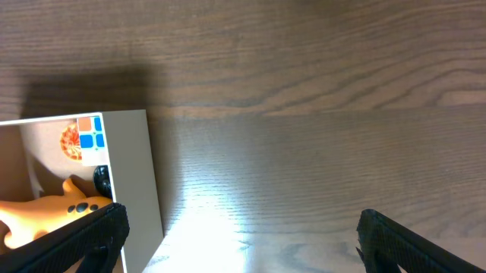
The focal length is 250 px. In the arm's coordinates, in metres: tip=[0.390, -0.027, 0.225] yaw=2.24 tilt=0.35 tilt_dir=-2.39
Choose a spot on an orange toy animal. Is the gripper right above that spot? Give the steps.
Orange toy animal: pixel (34, 217)
Spot straight below the gripper: (247, 148)
Error right in the image ≈ -0.251 m
Error up in the image ≈ -0.079 m
Image right, in the arm's axes = (cos(yaw), sin(yaw)) = (cos(2.24), sin(2.24)) = (-0.620, 0.784)
Image up, in the arm's axes = (-sin(yaw), cos(yaw)) = (-0.784, -0.620)
Move = error right × image right + error up × image up = -0.251 × (-0.620, 0.784) + (-0.079) × (-0.784, -0.620) = (0.218, -0.148) m
New position = tip + move = (0.390, -0.027) + (0.218, -0.148) = (0.608, -0.175) m
Length of the move = √(0.218² + (-0.148)²) = 0.263 m
Lined up (within 0.02 m)? 0.263 ≥ 0.02, so no
